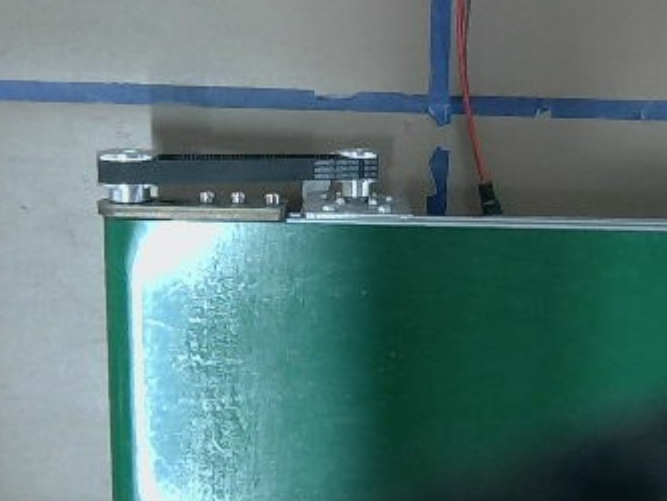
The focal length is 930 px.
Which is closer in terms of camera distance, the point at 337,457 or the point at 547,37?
the point at 337,457

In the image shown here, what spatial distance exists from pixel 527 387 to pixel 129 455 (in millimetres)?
182

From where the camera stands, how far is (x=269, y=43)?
456mm

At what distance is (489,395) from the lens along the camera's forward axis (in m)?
0.420

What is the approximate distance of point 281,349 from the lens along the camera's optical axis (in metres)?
0.415

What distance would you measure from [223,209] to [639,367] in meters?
0.200

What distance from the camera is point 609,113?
46.2 cm

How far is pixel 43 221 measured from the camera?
1.563ft

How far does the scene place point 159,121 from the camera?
0.465m

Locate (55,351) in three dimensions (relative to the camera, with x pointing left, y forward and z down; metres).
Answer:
(0.144, 0.491, 0.053)

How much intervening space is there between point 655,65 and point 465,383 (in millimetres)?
188

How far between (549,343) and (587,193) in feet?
0.318

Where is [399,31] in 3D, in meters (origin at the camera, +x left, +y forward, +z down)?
(-0.033, 0.454, -0.108)

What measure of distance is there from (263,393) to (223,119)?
139 millimetres

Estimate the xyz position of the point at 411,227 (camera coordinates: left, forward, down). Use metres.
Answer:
(-0.034, 0.403, -0.010)

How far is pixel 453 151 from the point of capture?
467 millimetres

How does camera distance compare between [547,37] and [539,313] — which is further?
[547,37]

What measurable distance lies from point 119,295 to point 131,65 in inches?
4.78

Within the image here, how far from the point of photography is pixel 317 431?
16.65 inches

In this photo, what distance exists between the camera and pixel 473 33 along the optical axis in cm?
45.5
